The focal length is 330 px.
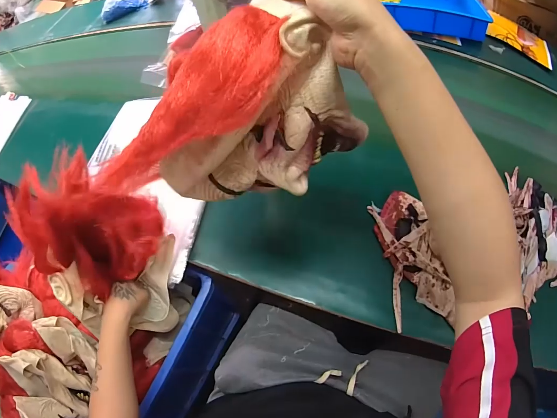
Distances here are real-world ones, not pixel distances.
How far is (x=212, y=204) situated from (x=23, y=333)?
0.450 m

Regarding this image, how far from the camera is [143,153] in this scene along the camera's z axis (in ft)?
0.942

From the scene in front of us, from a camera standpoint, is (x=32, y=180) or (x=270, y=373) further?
(x=270, y=373)

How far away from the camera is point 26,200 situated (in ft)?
1.216

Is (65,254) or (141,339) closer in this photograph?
(65,254)

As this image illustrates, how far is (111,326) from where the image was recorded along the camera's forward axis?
18.15 inches

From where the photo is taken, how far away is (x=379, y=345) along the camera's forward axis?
63.3cm

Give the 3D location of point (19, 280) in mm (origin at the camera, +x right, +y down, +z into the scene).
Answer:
(-557, 167, 535)

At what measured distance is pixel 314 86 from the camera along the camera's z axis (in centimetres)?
27.3

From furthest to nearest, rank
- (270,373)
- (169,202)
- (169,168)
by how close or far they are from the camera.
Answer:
(169,202)
(270,373)
(169,168)

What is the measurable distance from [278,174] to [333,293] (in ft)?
0.917

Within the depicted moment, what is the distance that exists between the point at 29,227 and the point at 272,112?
1.268 ft

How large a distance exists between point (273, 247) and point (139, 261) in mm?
236

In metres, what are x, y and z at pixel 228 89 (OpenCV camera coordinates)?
(-0.036, -0.094, 0.242)

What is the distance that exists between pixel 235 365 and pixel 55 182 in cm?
43.7

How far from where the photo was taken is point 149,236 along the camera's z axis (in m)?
0.489

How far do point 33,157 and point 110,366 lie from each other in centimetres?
72.0

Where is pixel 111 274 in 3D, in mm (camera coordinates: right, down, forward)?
(-286, 117, 504)

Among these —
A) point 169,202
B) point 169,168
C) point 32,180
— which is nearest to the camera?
point 169,168

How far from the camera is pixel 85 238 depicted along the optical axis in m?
0.457

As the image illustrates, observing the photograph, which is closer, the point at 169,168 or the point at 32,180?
the point at 169,168

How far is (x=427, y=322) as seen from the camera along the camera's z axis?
48.6 cm

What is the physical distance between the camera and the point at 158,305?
0.597 m
